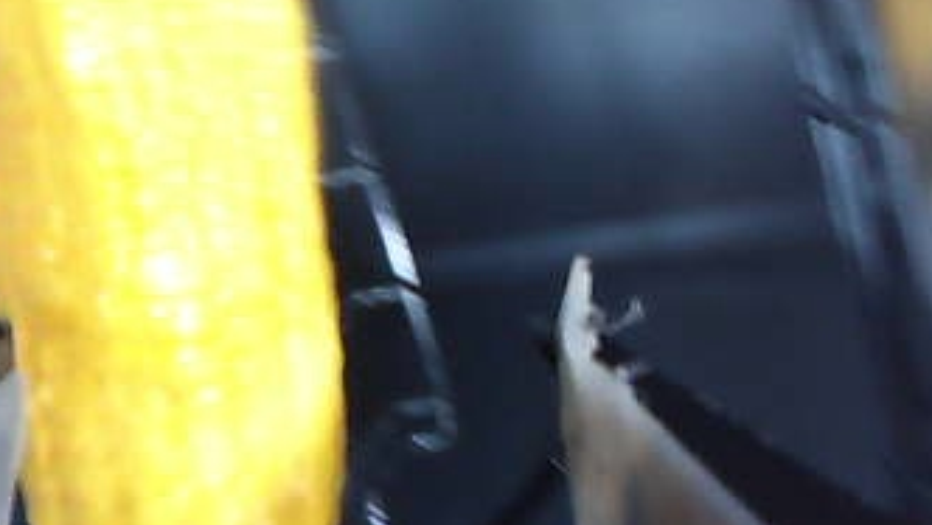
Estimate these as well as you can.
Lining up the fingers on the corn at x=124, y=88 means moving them 1.7cm to the left and 3.1cm up.
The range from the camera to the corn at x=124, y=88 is 12.2cm.
